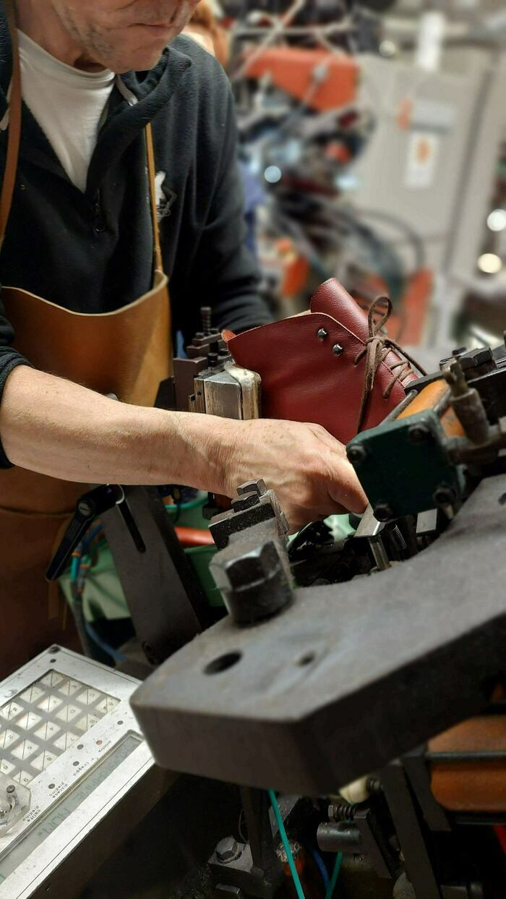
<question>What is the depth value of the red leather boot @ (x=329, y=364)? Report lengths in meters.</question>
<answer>approx. 1.261 m</answer>
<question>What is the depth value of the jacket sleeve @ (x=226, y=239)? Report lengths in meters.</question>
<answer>approx. 1.669 m</answer>
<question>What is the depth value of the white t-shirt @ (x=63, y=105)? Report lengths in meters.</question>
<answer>approx. 1.351 m</answer>
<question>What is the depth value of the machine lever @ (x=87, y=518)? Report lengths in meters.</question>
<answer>approx. 1.353 m</answer>
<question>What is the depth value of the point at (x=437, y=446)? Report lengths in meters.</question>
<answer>approx. 0.950 m</answer>
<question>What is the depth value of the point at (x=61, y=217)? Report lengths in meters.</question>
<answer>approx. 1.377 m</answer>
